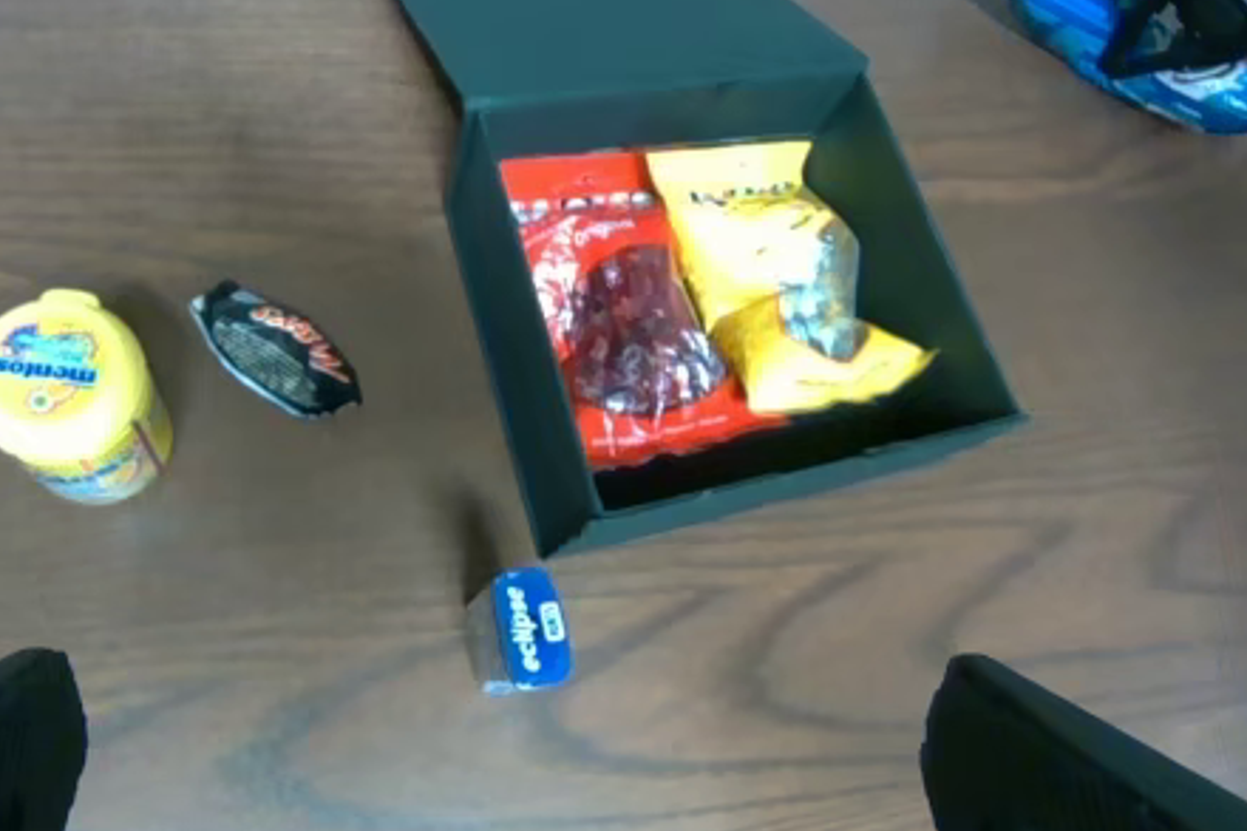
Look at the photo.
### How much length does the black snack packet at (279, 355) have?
approx. 0.078 m

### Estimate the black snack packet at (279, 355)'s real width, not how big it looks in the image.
approx. 0.038 m

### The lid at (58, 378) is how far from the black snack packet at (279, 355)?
approx. 0.109 m

